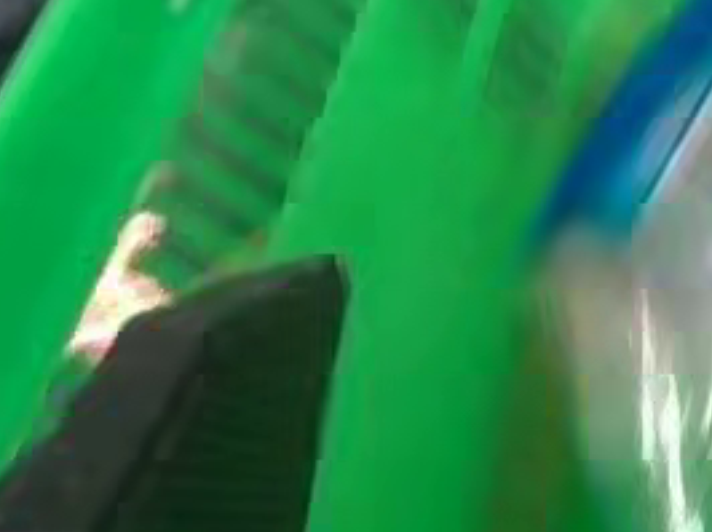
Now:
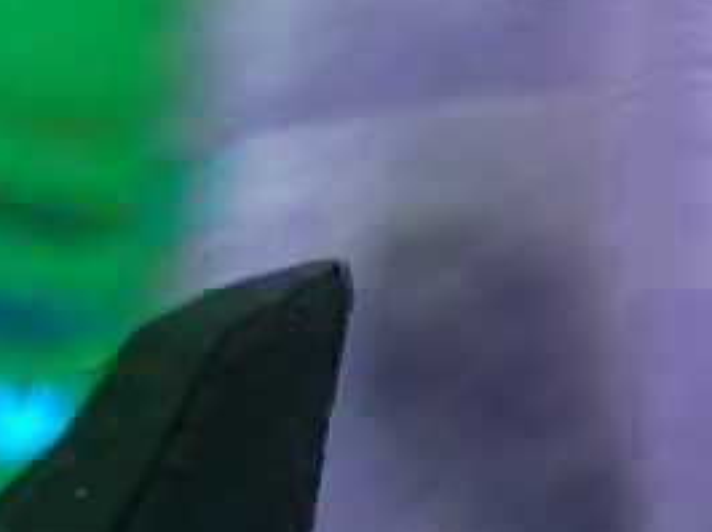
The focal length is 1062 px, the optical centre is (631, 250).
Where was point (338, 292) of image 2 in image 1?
on the gripper
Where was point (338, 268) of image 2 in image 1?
on the gripper
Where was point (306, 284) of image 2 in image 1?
on the gripper
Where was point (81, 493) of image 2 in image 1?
on the gripper
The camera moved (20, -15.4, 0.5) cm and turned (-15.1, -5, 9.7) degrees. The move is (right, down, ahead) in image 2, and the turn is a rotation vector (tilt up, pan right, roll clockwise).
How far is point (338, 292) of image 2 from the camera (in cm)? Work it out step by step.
Same point in image 1: it moves with the camera, so can't triangulate
Estimated depth ≈ 9.2 cm
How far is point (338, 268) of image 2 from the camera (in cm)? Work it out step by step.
Same point in image 1: it moves with the camera, so can't triangulate
Estimated depth ≈ 9.2 cm
